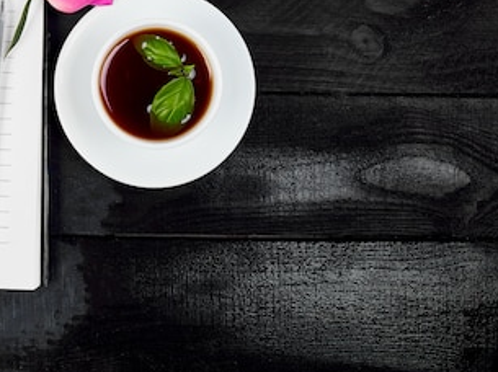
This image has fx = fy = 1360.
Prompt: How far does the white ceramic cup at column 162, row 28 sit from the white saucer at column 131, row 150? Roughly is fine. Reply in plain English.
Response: The segment joining the white saucer at column 131, row 150 and the white ceramic cup at column 162, row 28 has a length of 79 millimeters.

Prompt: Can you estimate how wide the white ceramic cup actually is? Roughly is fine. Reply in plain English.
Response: The white ceramic cup is approximately 82 millimeters in width.

